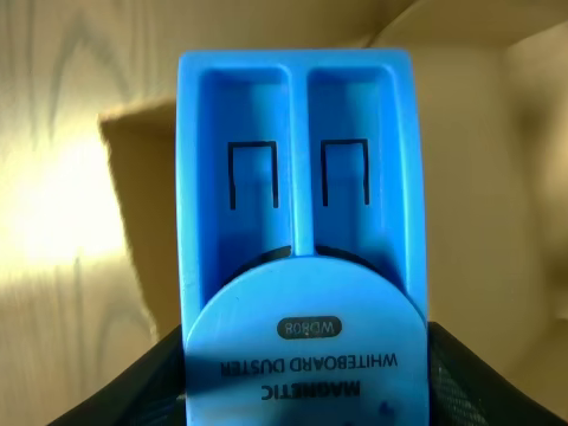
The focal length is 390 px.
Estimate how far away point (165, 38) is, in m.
0.278
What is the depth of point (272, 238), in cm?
8.8
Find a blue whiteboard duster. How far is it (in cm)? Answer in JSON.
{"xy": [301, 175], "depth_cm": 8.0}
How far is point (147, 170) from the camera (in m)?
0.217
